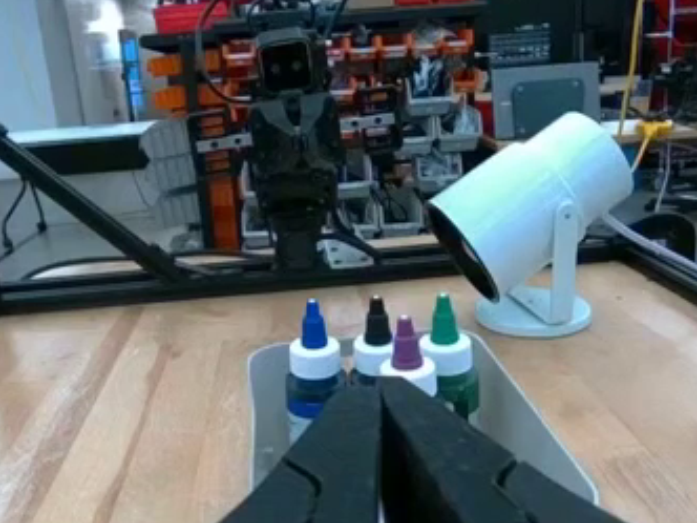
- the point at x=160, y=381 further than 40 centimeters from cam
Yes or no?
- Yes.
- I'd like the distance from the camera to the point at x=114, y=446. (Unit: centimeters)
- Around 46.5 centimeters.
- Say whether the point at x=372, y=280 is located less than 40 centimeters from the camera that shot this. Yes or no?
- No.
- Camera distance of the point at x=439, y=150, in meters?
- Around 2.273 meters.
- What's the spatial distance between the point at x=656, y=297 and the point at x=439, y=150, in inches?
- Around 64.9 inches.
